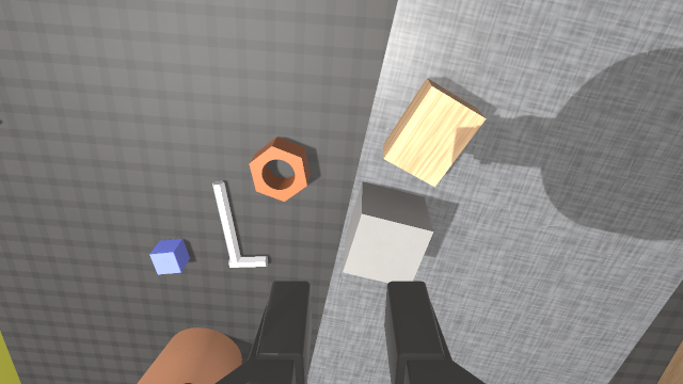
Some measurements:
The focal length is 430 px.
**what depth is the block at column 386, row 235 at
A rough figure will do. Don't use digits.**
twenty-four centimetres

**what depth is the hex key at column 231, row 233 at
A rough figure will do. Don't use digits.**
twenty-nine centimetres

**what depth is the nut at column 274, row 181 at
A rough figure will do. Don't use digits.**
twenty-seven centimetres

**what depth is point column 680, row 258 at
A rough figure will do. Don't use digits.**
twenty-nine centimetres

**what depth is point column 181, row 342 at
A rough figure will do. Don't use digits.**
thirty-three centimetres

**what depth is point column 280, row 43 at
A rough figure will do. Don't use digits.**
twenty-four centimetres

**Is point column 625, row 309 nearer to the camera than point column 219, row 61, or the other way round?**
point column 219, row 61

